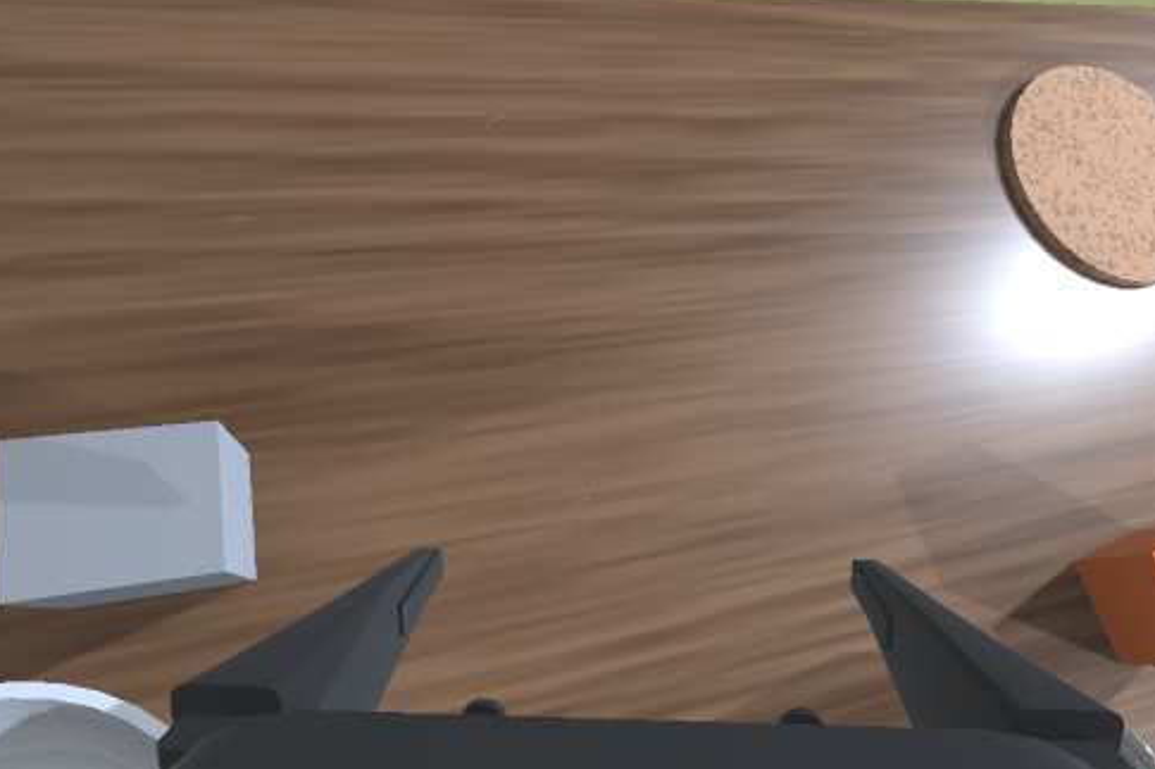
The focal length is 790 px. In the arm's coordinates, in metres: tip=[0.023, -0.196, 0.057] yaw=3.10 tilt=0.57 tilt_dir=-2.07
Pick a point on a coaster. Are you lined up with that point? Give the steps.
Coaster: at (1106, 174)
Where the gripper would land: (580, 583)
Error right in the picture ≈ 0.200 m
Error up in the picture ≈ 0.164 m
Picture right, in the arm's axes = (cos(yaw), sin(yaw)) = (cos(3.10), sin(3.10)) = (-0.999, 0.042)
Picture up, in the arm's axes = (-sin(yaw), cos(yaw)) = (-0.042, -0.999)
Move = error right × picture right + error up × picture up = 0.200 × (-0.999, 0.042) + 0.164 × (-0.042, -0.999) = (-0.207, -0.155) m
Goal = tip + move = (0.023, -0.196) + (-0.207, -0.155) = (-0.184, -0.351) m
Length of the move = √((-0.207)² + (-0.155)²) = 0.259 m
Lined up (within 0.02 m)? 0.259 ≥ 0.02, so no
